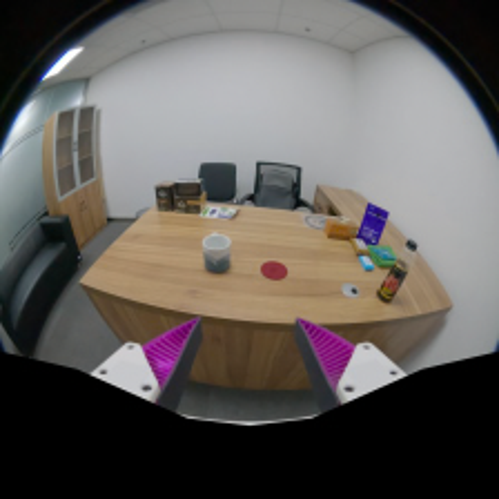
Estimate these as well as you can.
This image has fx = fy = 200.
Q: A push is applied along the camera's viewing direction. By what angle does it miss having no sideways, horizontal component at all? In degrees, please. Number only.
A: 55
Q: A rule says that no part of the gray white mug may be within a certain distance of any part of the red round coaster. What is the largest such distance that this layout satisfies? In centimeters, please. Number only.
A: 10.3
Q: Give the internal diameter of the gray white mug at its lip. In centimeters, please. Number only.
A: 8.4
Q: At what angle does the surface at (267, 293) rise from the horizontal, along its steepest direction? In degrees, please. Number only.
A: 0
